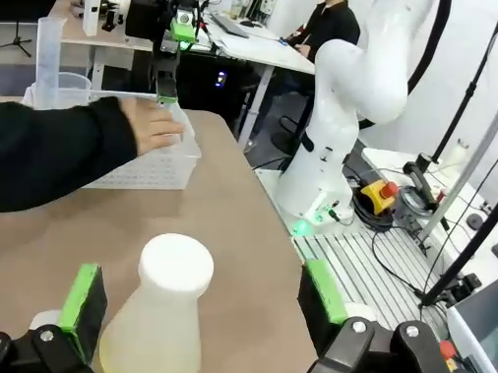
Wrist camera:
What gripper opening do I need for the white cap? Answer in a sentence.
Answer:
From the image, the width of the white cap is estimated at 5.1 centimetres.
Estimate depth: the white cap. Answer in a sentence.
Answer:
The distance from the camera to the white cap is 24.2 centimetres.
